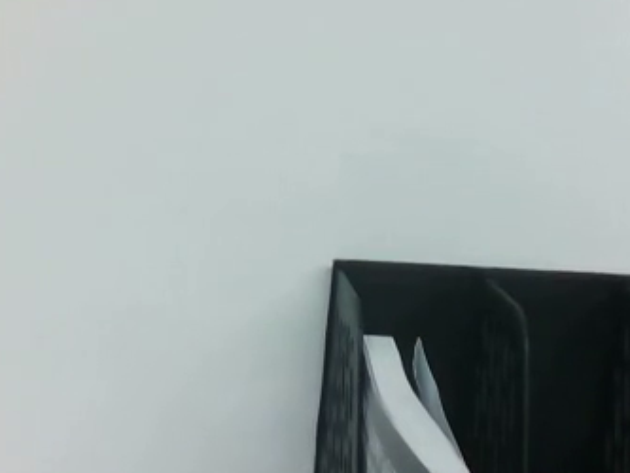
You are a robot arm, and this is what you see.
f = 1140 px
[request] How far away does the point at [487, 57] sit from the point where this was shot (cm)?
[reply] About 63.0 cm.
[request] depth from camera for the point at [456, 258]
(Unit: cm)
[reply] About 65.3 cm.
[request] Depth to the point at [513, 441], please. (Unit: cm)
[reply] About 58.4 cm.
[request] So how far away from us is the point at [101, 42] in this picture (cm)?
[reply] About 59.9 cm.
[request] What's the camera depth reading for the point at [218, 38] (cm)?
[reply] About 60.7 cm.
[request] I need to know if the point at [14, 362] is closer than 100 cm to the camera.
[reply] Yes.
